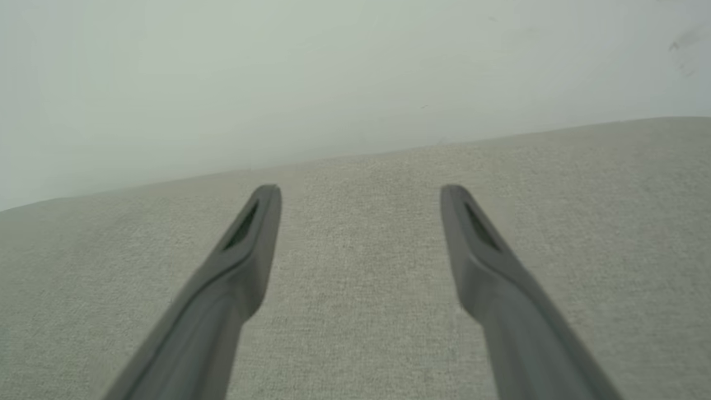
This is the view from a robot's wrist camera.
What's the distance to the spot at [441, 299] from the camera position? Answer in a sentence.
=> The camera is separated from the spot at [441, 299] by 11.0 inches.
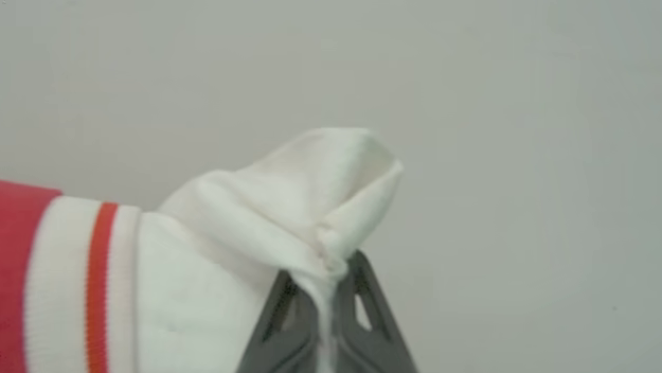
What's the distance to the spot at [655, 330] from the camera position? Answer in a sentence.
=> The camera is separated from the spot at [655, 330] by 13.0 inches.
